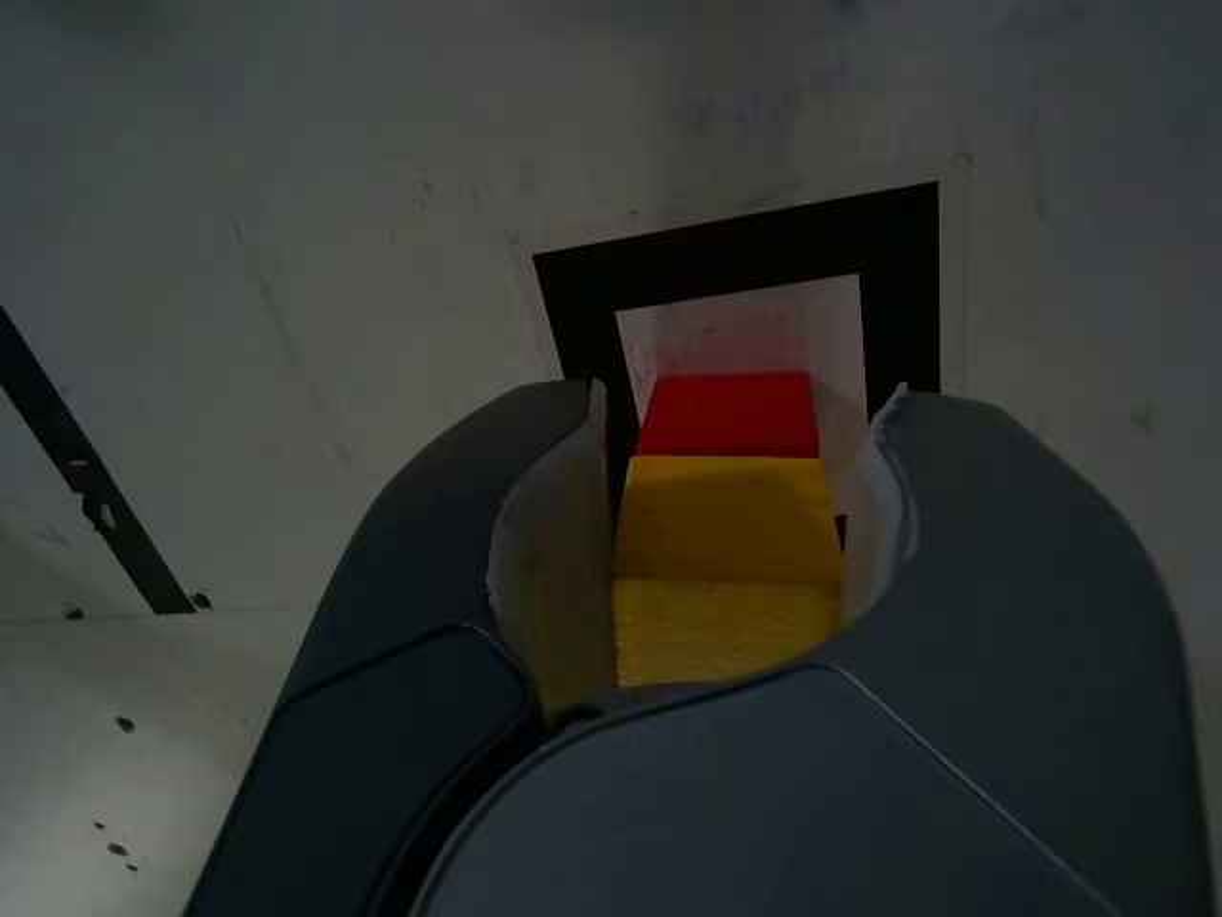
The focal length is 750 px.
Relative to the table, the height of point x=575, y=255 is 0 millimeters.
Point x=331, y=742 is 146 millimeters above the table.
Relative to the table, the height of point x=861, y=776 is 146 millimeters.
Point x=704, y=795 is 149 millimeters above the table.
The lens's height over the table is 184 millimeters.
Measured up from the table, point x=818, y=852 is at 152 millimeters.
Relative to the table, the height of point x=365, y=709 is 142 millimeters.
